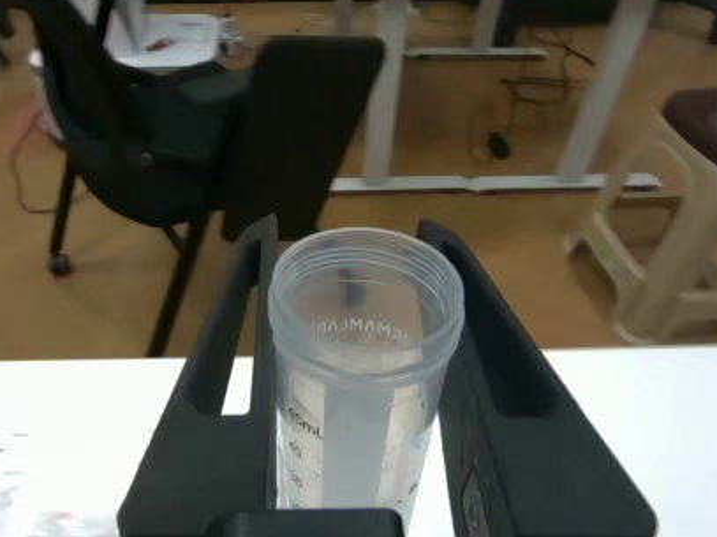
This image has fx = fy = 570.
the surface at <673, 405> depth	0.38 metres
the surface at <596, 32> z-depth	2.75 metres
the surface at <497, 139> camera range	1.91 metres
